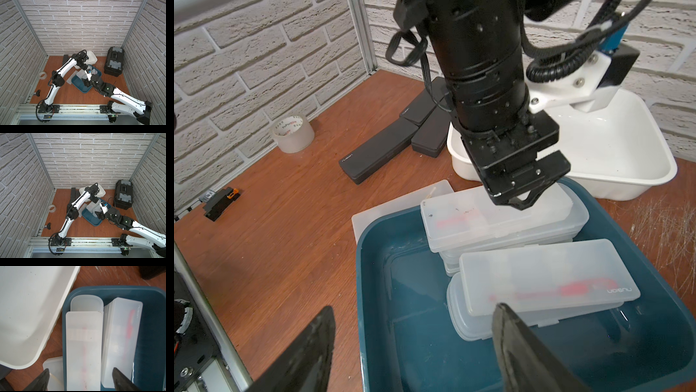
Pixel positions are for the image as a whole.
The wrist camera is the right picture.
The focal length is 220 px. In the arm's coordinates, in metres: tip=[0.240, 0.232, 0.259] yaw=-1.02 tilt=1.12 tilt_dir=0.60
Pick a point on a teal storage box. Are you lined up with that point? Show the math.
Teal storage box: pixel (377, 306)
Spot straight below the gripper: (434, 356)
Gap right in the picture: about -0.079 m
Gap up in the picture: about 0.053 m
Picture right, in the arm's axes = (cos(yaw), sin(yaw)) = (cos(-1.02), sin(-1.02)) = (0.523, -0.852)
Picture up, in the arm's axes = (-sin(yaw), cos(yaw)) = (0.852, 0.523)
Move = gap right * picture right + gap up * picture up = -0.079 * (0.523, -0.852) + 0.053 * (0.852, 0.523) = (0.004, 0.095) m
New position = tip + move = (0.240, 0.232) + (0.004, 0.095) = (0.244, 0.327) m
Length of the move = sqrt(0.004^2 + 0.095^2) = 0.095 m
Lined up (within 0.02 m)? 0.095 >= 0.02, so no
